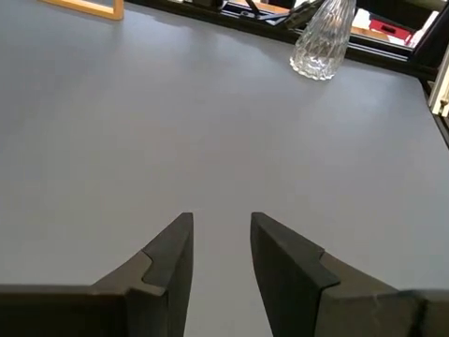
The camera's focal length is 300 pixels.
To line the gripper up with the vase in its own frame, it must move 7.6cm up.
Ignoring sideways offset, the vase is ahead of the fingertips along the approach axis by 33.5cm.
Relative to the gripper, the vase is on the right.
